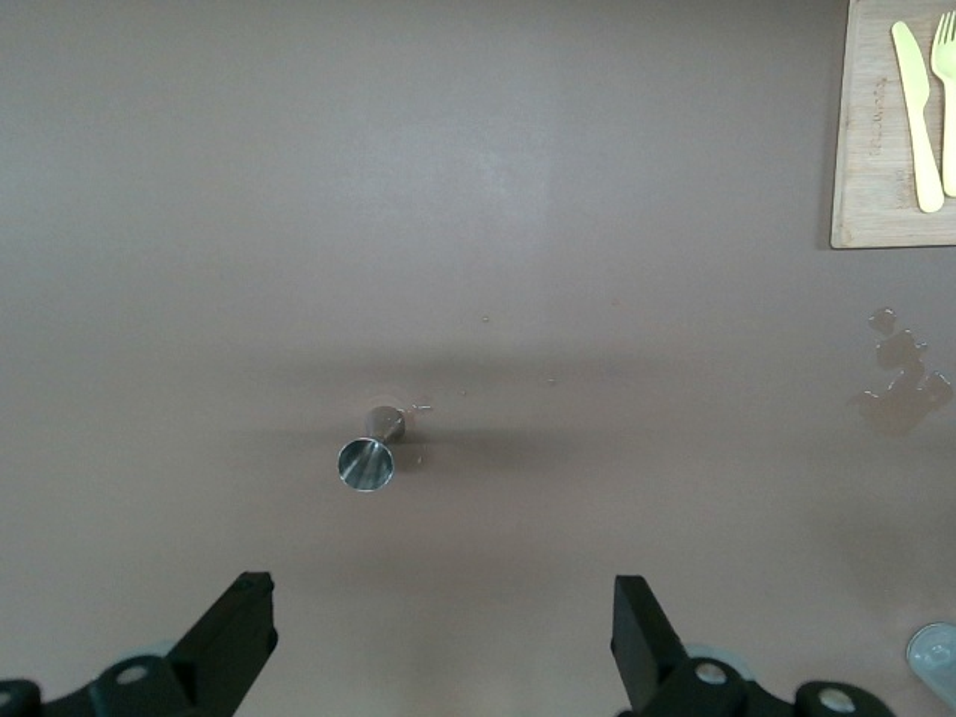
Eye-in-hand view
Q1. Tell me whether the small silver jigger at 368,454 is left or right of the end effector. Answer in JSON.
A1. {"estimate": "left"}

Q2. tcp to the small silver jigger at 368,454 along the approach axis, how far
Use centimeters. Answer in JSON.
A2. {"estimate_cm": 36.2}

